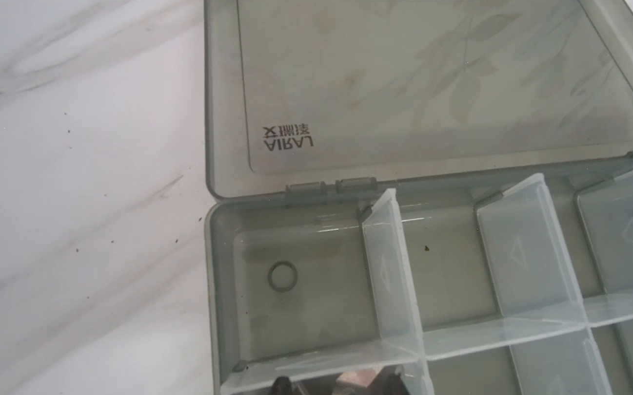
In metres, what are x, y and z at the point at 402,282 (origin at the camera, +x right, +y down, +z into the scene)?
(0.035, 0.032, 0.129)

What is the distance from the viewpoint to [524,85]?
227 mm

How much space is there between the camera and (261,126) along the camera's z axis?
18.1cm

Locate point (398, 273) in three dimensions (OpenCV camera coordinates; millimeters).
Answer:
(34, 29, 131)

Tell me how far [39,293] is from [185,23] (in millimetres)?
164

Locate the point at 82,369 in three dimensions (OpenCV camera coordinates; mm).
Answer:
(-109, 76, 159)

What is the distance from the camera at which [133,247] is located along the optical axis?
6.94 inches

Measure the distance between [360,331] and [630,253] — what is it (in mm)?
156

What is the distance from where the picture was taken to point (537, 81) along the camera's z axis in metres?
0.23

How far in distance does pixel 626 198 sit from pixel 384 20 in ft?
0.60

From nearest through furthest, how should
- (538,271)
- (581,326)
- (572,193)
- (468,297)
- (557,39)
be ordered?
(581,326)
(538,271)
(468,297)
(572,193)
(557,39)

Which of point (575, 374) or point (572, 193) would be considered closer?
point (575, 374)

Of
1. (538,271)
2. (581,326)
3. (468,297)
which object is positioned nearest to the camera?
(581,326)

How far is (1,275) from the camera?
16.8 cm

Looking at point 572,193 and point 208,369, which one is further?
point 572,193

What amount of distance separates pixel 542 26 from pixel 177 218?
0.29 metres

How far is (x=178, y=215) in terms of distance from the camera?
18.3cm

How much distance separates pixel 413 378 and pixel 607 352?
0.471ft

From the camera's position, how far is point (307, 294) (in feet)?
0.57

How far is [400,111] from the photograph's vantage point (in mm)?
212

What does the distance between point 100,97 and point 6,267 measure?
94mm

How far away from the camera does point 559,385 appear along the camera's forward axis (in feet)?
0.46

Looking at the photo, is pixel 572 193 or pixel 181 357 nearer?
pixel 181 357
